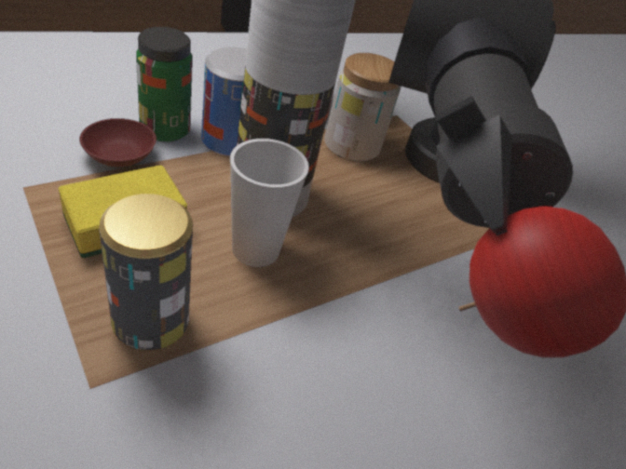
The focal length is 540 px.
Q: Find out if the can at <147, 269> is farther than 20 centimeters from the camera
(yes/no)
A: yes
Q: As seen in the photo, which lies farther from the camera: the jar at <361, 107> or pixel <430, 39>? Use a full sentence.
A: Of the jar at <361, 107> and pixel <430, 39>, the one sitting further away is the jar at <361, 107>.
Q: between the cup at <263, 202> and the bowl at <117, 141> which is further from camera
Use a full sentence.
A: Seen from the camera, of the cup at <263, 202> and the bowl at <117, 141> the further one is the bowl.
